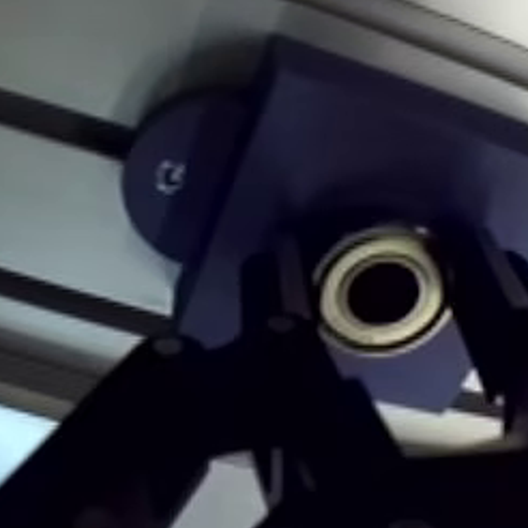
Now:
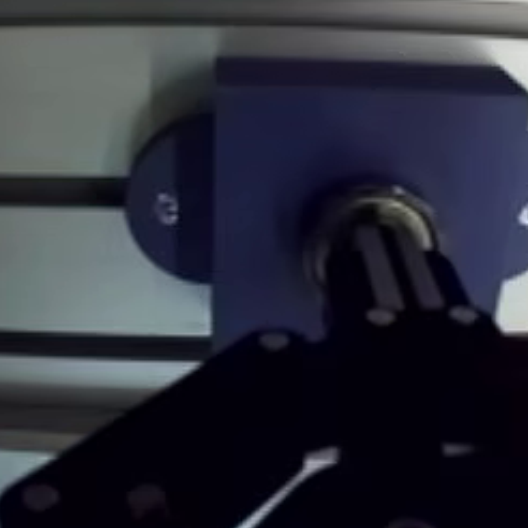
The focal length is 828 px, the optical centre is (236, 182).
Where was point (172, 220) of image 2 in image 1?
[171, 189]
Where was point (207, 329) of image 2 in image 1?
[166, 308]
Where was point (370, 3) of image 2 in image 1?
[445, 26]
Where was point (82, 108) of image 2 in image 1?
[110, 41]
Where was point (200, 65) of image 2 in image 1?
[252, 36]
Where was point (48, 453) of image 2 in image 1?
out of view
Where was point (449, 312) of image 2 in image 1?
on the gripper
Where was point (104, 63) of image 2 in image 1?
[150, 1]
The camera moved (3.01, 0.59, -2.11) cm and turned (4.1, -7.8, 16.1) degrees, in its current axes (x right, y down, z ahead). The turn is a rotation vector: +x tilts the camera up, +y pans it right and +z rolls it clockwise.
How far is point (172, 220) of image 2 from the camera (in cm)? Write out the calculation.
In image 1: (171, 189)
Lens distortion: small
Without the rotation = (171, 189) rotated by (-4.1, 7.8, -16.1) degrees = (295, 250)
Shift in x = 295 − 172 = 123 px
Pixels from centre = 295 − 236 = 59 px
Depth = (focal length × move right − pixels from centre × move ahead) ÷ shift = (828 × 3.01 − 59 × (-2.11)) ÷ 123 = (2492.28 − (-124.49)) ÷ 123 = 2616.77 ÷ 123 = 21.3 cm
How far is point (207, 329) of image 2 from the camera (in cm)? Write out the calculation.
In image 1: (166, 308)
Lens distortion: small
Without the rotation = (166, 308) rotated by (-4.1, 7.8, -16.1) degrees = (324, 368)
Shift in x = 324 − 207 = 117 px
Pixels from centre = 324 − 236 = 88 px
Depth = (focal length × move right − pixels from centre × move ahead) ÷ shift = (828 × 3.01 − 88 × (-2.11)) ÷ 117 = (2492.28 − (-185.68)) ÷ 117 = 2677.96 ÷ 117 = 22.9 cm
